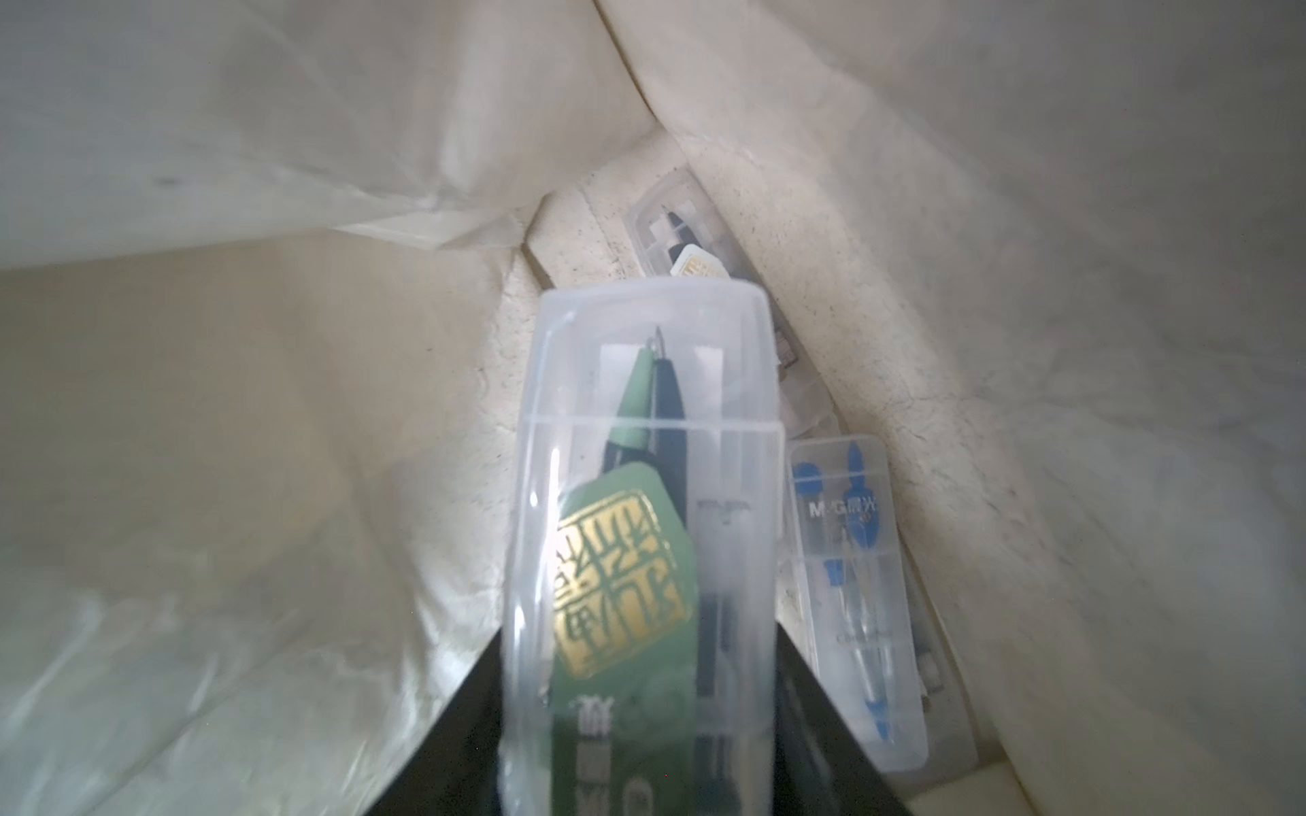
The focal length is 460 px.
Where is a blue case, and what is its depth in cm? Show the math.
Pixel: (856, 587)
Edge pixels: (801, 616), (908, 596)
Size in the image = sqrt((908 - 801)^2 + (616 - 596)^2) = 109 px
Real size ≈ 4.6 cm
Distance = focal length * real size / size in the image = 460 * 4.6 / 109 = 19.4 cm
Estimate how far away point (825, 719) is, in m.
0.073
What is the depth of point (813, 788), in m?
0.067
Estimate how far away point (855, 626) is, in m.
0.193
